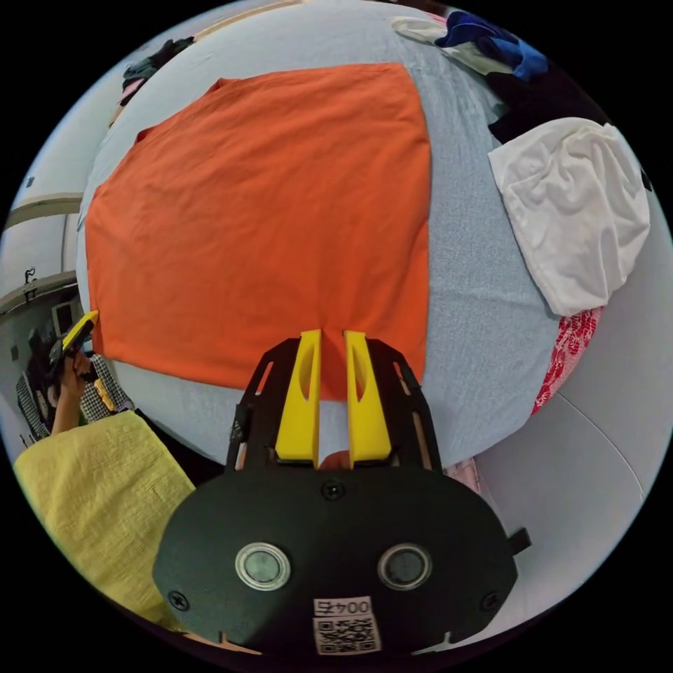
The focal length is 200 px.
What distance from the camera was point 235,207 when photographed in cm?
18.3

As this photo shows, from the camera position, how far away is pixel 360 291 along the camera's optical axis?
19.3 cm

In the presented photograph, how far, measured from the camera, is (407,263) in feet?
0.590

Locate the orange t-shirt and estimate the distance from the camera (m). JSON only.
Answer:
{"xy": [260, 216], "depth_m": 0.185}

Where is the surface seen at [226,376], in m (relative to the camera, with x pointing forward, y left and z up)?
(0.251, 0.158, -0.048)

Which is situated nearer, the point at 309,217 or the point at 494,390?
the point at 309,217

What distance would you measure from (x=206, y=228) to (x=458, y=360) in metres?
0.368

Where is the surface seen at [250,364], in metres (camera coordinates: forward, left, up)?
(0.238, 0.112, -0.027)

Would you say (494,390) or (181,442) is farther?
(181,442)

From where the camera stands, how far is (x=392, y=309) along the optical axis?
0.640ft

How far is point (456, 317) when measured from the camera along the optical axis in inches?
8.12

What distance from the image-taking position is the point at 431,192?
0.534 ft

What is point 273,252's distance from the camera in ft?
0.646

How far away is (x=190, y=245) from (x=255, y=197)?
113 mm

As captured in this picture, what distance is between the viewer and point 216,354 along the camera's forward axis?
9.59 inches

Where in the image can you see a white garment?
(575, 209)

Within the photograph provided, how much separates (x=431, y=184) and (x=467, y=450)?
40.9cm

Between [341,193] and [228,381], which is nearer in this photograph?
[341,193]

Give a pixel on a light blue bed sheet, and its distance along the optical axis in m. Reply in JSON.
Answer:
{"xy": [484, 316], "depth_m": 0.202}

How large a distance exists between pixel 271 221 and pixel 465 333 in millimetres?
263
